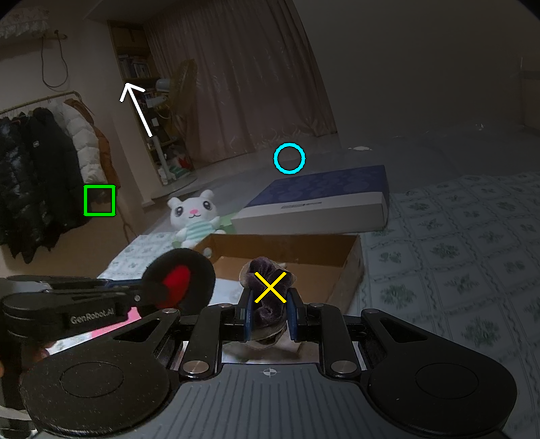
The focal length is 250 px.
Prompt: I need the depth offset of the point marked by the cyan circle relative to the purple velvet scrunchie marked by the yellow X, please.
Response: About 1282 mm.

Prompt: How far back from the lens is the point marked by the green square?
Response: About 1117 mm.

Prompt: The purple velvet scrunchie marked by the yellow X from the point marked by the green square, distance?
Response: About 1353 mm.

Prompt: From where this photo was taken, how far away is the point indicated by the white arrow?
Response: About 1636 mm.

